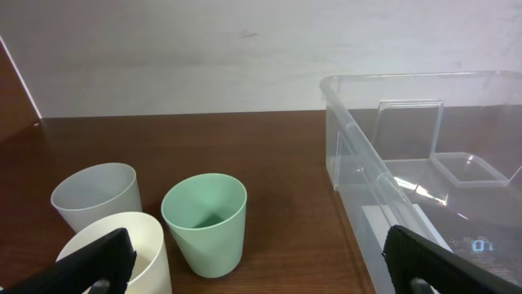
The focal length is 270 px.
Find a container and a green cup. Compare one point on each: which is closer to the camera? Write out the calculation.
Container: pixel (425, 134), depth: about 40.7 cm
Green cup: pixel (204, 204), depth: about 29.0 cm
Comparison: 29.0 < 40.7
Closer to the camera: green cup
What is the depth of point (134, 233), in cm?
23.9
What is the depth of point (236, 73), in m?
0.584
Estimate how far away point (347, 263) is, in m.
0.277
